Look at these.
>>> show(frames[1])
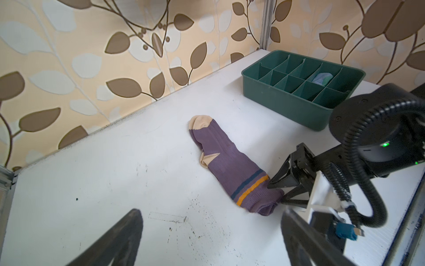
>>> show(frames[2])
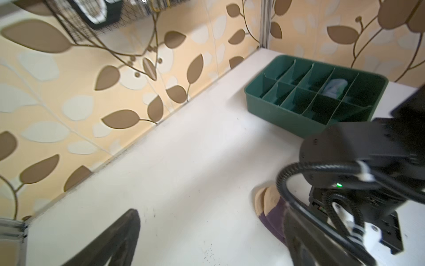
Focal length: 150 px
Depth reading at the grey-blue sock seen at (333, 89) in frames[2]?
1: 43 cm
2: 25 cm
1: 43 cm
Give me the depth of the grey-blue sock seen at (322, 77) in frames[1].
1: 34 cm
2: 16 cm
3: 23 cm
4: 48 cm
4: 48 cm
